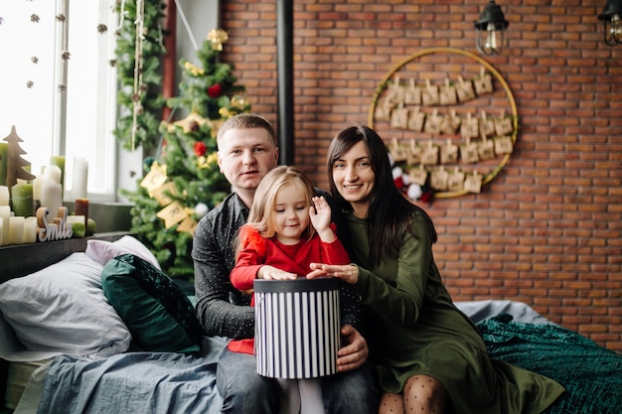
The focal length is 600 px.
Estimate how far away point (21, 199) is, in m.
2.416
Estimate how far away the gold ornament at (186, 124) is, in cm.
437.9
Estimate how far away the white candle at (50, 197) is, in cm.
262.4
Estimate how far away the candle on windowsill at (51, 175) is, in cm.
278.1
